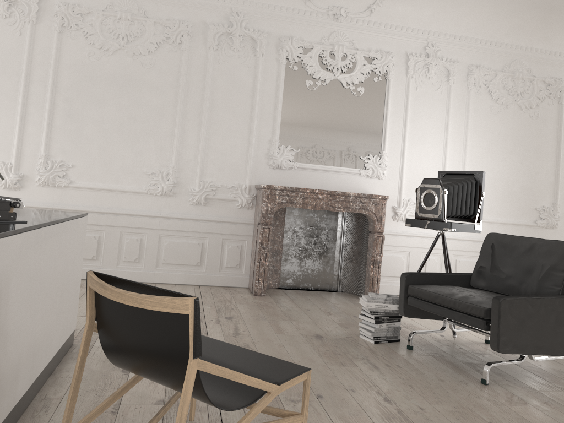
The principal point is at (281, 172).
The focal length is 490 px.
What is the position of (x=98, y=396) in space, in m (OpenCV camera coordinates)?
(-0.95, 1.15, 2.51)

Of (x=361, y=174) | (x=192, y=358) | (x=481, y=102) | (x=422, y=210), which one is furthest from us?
(x=481, y=102)

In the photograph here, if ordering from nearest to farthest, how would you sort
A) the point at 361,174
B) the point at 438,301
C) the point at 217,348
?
1. the point at 217,348
2. the point at 438,301
3. the point at 361,174

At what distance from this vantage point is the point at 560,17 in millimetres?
6440

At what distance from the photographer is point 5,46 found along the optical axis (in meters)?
5.41

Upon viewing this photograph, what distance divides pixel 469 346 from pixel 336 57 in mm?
3686

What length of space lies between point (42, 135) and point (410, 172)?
175 inches

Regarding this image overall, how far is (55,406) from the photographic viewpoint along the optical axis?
2356 mm

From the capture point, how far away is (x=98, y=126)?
5569 millimetres

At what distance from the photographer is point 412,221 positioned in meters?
4.66

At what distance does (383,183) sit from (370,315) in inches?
99.7

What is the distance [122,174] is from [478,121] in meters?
4.62

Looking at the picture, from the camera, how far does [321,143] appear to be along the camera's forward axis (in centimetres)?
609

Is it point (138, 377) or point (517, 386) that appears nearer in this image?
point (138, 377)

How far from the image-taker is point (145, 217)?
5615 millimetres

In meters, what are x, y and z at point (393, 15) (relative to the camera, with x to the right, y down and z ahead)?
(1.44, -2.03, 6.28)

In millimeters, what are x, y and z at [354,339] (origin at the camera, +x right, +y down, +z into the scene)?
(594, 1369, 3992)

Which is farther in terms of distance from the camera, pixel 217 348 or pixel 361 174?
pixel 361 174

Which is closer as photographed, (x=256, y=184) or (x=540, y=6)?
(x=256, y=184)

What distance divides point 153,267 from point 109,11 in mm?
3003

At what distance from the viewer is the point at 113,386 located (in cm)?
265

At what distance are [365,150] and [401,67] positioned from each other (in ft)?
3.91

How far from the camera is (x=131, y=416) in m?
2.32
